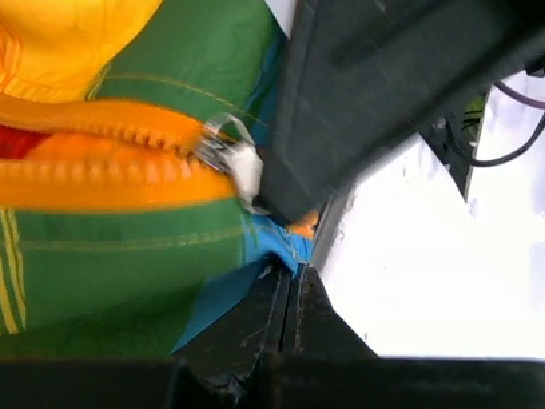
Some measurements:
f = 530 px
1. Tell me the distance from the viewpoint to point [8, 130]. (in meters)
Roughly 0.170 m.
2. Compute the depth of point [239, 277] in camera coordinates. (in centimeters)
About 12.2 cm.
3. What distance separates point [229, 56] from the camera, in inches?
Around 5.4 in.
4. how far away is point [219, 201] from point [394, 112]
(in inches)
Around 1.7 in.
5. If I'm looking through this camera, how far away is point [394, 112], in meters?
0.115 m from the camera.
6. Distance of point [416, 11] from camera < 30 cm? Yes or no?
yes
